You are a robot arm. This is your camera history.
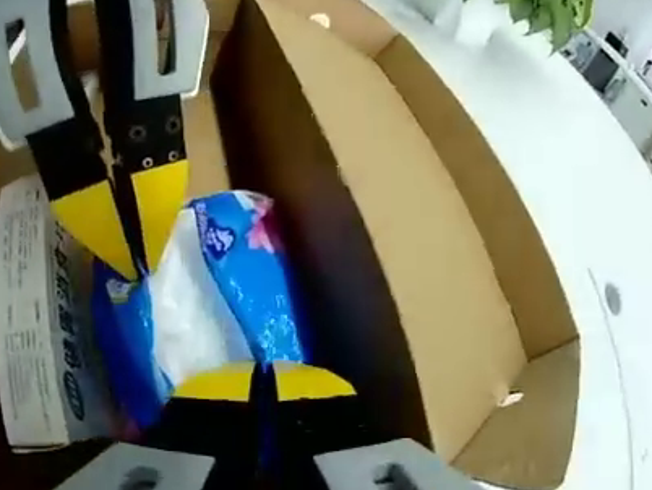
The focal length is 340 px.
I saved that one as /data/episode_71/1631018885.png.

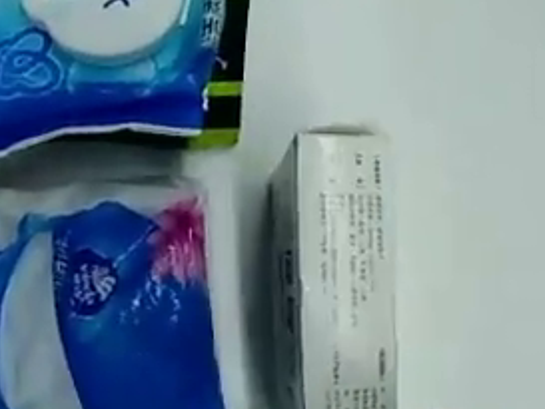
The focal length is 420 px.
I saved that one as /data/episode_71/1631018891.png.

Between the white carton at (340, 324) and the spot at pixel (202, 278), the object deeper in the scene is the spot at pixel (202, 278).
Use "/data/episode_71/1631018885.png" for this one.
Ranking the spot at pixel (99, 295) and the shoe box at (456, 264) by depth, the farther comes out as the shoe box at (456, 264).
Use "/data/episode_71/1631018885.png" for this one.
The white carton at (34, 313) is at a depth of 0.09 m.
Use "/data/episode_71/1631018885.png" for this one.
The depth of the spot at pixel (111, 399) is 0.12 m.
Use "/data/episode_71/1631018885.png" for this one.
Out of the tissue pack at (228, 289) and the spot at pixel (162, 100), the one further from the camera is the tissue pack at (228, 289).
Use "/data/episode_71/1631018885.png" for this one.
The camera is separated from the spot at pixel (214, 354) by 0.12 m.
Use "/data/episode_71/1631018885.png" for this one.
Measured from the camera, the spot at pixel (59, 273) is 0.11 m away.
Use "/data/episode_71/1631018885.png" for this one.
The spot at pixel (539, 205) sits 0.30 m from the camera.
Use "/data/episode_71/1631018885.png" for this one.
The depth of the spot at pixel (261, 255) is 0.15 m.
